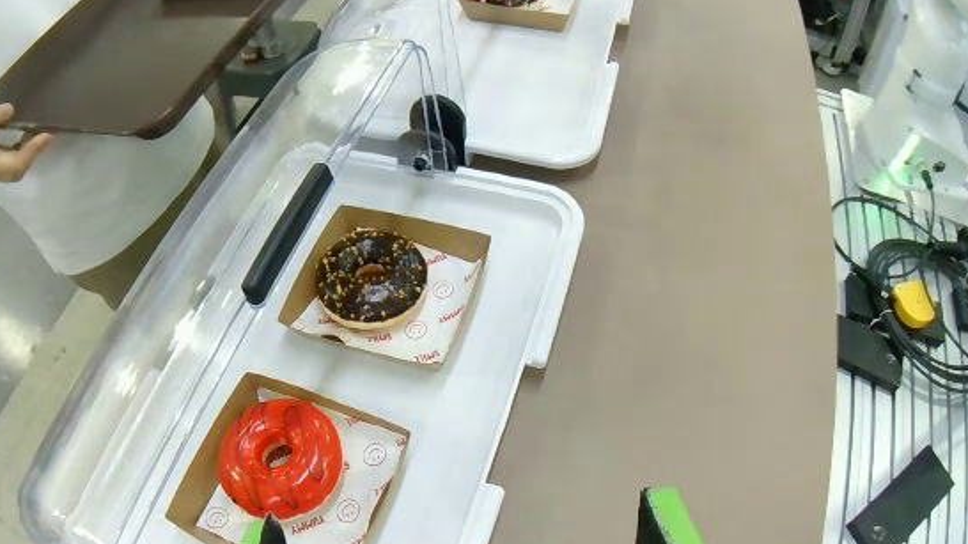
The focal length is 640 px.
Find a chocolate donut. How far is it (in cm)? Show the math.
Position in the image: (373, 273)
Opposite edges: (316, 279), (426, 279)
Size in the image = 426 - 316 = 110 px
Actual size ≈ 9.1 cm
Distance = focal length · actual size / size in the image = 640 · 9.1 / 110 = 52.9 cm
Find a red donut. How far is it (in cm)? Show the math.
Position in the image: (289, 489)
Opposite edges: (218, 458), (341, 458)
Size in the image = 341 - 218 = 123 px
Actual size ≈ 9.0 cm
Distance = focal length · actual size / size in the image = 640 · 9.0 / 123 = 46.8 cm
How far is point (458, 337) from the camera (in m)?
0.51
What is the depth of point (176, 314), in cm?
32.9
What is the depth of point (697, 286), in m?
0.52
